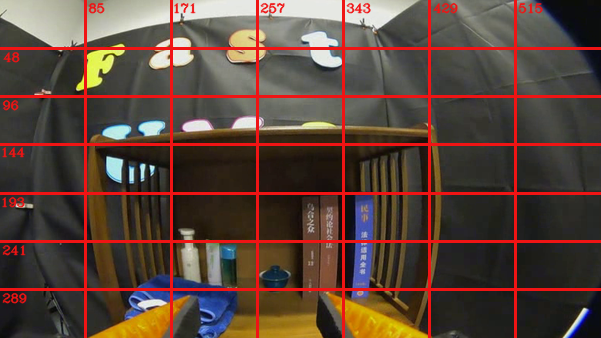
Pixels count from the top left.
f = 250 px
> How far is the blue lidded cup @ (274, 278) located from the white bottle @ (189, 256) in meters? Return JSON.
{"estimate_m": 0.207}
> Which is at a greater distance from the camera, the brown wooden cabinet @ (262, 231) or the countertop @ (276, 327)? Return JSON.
{"estimate": "brown wooden cabinet"}
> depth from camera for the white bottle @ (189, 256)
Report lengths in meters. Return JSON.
{"estimate_m": 0.509}
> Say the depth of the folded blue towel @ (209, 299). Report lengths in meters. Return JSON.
{"estimate_m": 0.372}
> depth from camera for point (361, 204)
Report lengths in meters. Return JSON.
{"estimate_m": 0.505}
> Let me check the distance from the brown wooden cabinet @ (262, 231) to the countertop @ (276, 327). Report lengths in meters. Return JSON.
{"estimate_m": 0.321}
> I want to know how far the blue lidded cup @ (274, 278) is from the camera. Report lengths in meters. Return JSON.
{"estimate_m": 0.521}
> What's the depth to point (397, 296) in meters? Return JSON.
{"estimate_m": 0.426}
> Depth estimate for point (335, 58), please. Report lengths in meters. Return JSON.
{"estimate_m": 1.324}
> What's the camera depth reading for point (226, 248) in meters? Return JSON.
{"estimate_m": 0.521}
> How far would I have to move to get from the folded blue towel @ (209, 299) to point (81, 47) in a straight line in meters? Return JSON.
{"estimate_m": 1.786}
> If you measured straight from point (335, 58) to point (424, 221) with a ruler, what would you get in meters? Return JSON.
{"estimate_m": 1.259}
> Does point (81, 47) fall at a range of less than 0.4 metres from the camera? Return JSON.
{"estimate": false}
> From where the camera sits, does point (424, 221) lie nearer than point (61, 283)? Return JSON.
{"estimate": true}
